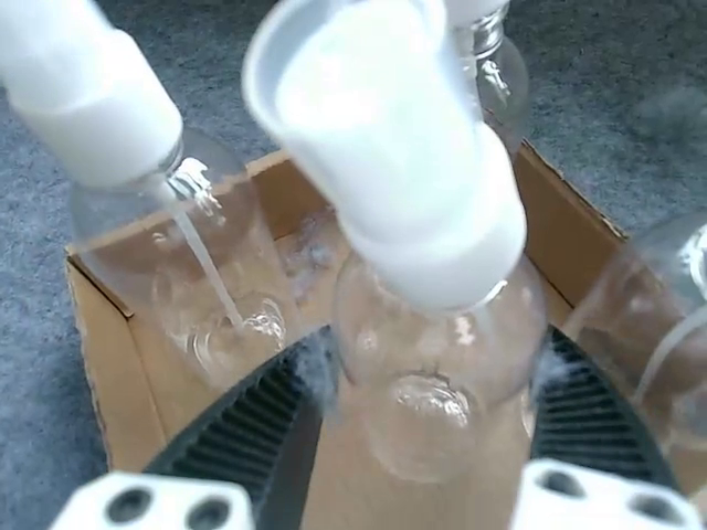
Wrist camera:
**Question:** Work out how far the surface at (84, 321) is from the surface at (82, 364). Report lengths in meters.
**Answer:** My estimate is 0.046 m.

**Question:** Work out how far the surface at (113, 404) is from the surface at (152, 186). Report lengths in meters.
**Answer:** My estimate is 0.080 m.

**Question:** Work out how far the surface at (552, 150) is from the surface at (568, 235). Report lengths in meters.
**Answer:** My estimate is 0.075 m.

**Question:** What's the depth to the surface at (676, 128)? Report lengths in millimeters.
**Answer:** The depth is 238 mm.

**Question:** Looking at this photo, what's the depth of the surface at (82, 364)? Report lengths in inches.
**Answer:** It's roughly 7.6 in from the lens.

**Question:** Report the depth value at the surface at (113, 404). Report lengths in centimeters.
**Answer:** That's 14.7 cm.

